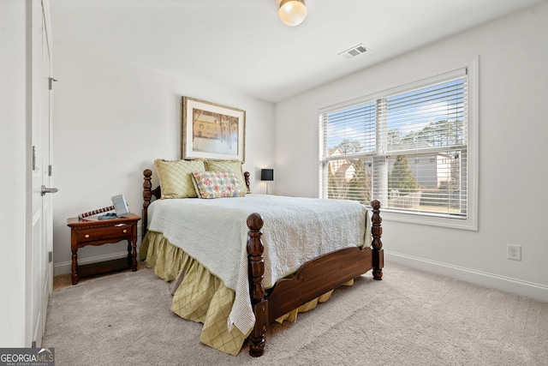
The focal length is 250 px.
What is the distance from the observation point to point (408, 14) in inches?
87.3

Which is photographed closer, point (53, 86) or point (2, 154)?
point (2, 154)

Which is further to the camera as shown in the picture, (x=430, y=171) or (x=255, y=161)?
(x=255, y=161)

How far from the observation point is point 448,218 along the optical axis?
2584 mm

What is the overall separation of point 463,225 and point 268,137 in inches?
123

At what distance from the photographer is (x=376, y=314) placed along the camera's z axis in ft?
6.03

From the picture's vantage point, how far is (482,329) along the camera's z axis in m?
1.65

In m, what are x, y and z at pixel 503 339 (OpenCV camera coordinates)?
(1.41, 0.97, 1.54)

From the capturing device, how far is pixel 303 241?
5.92 ft

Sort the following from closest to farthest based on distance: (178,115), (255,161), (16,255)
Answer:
(16,255) < (178,115) < (255,161)

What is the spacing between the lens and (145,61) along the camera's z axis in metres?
3.04

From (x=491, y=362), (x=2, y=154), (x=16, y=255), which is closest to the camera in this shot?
(x=2, y=154)

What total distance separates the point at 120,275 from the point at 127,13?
2.49 metres

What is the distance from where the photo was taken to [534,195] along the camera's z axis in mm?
2096

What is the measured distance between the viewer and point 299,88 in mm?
3977

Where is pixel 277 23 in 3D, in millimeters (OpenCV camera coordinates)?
(36, -1488, 2334)

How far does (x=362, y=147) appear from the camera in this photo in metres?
3.39

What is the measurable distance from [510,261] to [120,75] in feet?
14.7

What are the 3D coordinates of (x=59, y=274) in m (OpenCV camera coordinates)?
(-2.23, 0.95, 2.60)

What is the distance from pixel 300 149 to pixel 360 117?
3.63 ft

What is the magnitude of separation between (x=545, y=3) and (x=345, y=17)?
1.60 m

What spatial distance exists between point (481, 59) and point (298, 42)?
1.77 m
